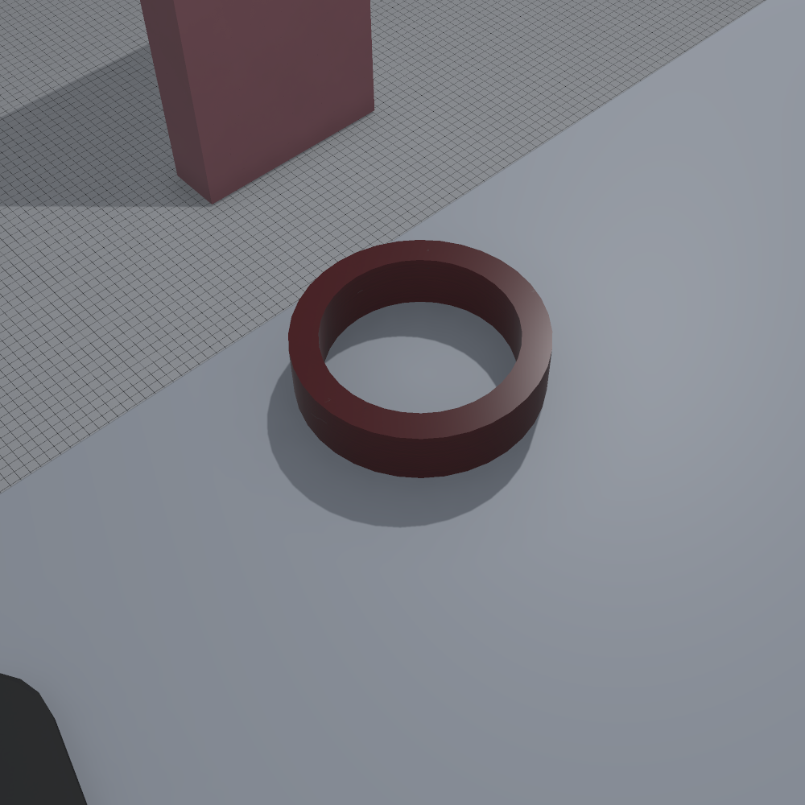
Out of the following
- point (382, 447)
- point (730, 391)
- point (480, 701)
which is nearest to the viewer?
point (480, 701)

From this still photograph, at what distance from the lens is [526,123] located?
59.74 inches

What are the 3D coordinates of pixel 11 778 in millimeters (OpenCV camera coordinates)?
(-117, 112, 353)

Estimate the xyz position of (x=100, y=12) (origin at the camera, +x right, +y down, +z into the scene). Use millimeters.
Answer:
(-430, -555, 1683)

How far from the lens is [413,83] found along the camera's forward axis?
157.2 centimetres

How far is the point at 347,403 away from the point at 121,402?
869 millimetres

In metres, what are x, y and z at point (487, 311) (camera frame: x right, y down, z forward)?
(0.034, -0.036, 0.471)

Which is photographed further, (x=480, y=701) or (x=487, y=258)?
(x=487, y=258)

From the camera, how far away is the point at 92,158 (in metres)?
1.49

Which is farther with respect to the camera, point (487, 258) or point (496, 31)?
point (496, 31)

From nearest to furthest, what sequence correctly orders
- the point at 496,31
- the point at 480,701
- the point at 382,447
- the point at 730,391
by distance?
the point at 480,701, the point at 382,447, the point at 730,391, the point at 496,31

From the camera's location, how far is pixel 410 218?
1.41 m

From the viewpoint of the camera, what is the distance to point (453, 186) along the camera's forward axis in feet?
4.74

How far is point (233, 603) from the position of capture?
0.40m

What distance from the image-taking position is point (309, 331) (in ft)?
1.45

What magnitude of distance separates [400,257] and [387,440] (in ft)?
0.29

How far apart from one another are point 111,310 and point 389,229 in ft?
1.10

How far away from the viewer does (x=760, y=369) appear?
45.9cm

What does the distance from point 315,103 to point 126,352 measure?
1.311 feet

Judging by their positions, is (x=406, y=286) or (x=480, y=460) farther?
(x=406, y=286)

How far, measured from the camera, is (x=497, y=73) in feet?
5.19

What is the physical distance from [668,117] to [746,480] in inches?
8.09

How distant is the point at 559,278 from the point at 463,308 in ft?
0.14
